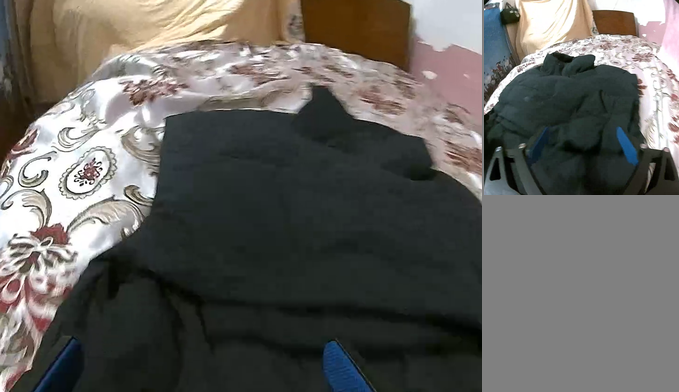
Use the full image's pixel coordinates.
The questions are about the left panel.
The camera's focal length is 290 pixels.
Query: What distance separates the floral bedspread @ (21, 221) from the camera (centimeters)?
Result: 20.7
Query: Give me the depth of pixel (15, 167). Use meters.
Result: 0.276
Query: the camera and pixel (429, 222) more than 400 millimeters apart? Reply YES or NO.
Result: NO
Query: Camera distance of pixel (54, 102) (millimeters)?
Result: 1014
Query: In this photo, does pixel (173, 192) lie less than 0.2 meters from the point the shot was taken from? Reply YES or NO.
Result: NO
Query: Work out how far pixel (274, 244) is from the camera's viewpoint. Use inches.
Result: 8.0
